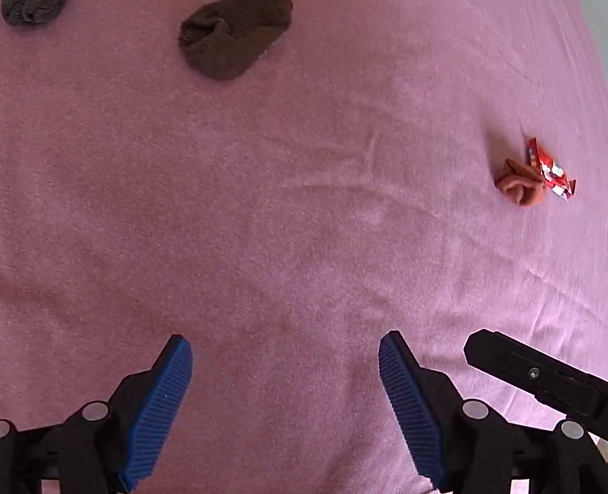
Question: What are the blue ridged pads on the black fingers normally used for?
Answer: They help the gripper hold objects without slipping.

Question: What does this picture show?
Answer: A black gripper with blue ridged pads is held over a pink cloth surface with dark rolled fabric items, a small reddish-orange bundle and a shiny red wrapper on it.

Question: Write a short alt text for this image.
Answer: Robot gripper above a pink fabric surface with a few small items scattered on it.

Question: Let me know the depth of the spot at column 464, row 215. I need it in centimetres.
Answer: 31.3

